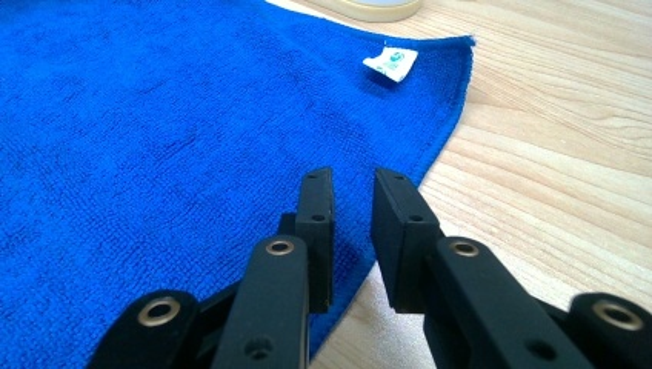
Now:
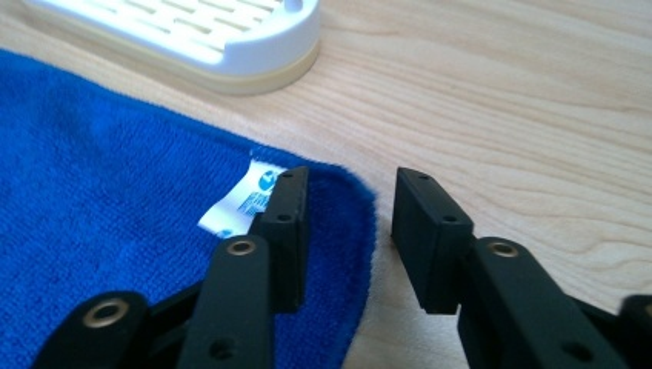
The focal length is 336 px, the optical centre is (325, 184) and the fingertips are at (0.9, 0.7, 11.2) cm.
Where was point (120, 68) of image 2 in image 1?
out of view
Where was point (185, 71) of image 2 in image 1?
[335, 2]
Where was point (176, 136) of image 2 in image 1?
[333, 34]
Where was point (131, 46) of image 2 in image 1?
out of view
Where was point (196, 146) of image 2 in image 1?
[346, 40]
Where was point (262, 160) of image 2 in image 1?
[392, 46]
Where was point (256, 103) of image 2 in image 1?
[381, 27]
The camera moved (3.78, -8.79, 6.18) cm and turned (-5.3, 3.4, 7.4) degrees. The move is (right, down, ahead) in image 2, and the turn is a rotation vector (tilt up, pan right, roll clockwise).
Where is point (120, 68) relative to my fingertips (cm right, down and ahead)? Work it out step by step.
In image 1: out of view, so can't triangulate
Depth by eye ≈ 15.1 cm
Right of the camera = (x − centre x) × depth / focal length = (120 − 325) × 15.1 / 336 = -9.2 cm
Down from the camera = (y − centre y) × depth / focal length = (68 − 184) × 15.1 / 336 = -5.2 cm
Offset = (right, down, depth) − fingertips = (-9.2, -5.2, 15.1) − (0.9, 0.7, 11.2) = (-10.1, -5.9, 3.9) cm
Is that point where the fingertips would close? no
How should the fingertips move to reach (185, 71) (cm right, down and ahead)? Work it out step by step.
In image 1: (335, 2)
Lens distortion: small
With the camera's turn undone = (335, 2) rotated by (5.3, -3.4, -7.4) degrees = (288, -39)
Parallax in y = -39 − 71 = -110 px
Pixels from centre = -39 − 184 = -223 px
Depth = (focal length × move down − pixels from centre × move ahead) / parallax = (336 × (-8.79) − (-223) × 6.18) / (-110) = (-2953.44 − (-1378.14)) / (-110) = -1575.3 / (-110) = 14.3 cm
Right of the camera = (x − centre x) × depth / focal length = (185 − 325) × 14.3 / 336 = -6.0 cm
Down from the camera = (y − centre y) × depth / focal length = (71 − 184) × 14.3 / 336 = -4.8 cm
Offset = (right, down, depth) − fingertips = (-6.0, -4.8, 14.3) − (0.9, 0.7, 11.2) = (-6.9, -5.5, 3.1) cm
Is that point where the fingertips would close? no
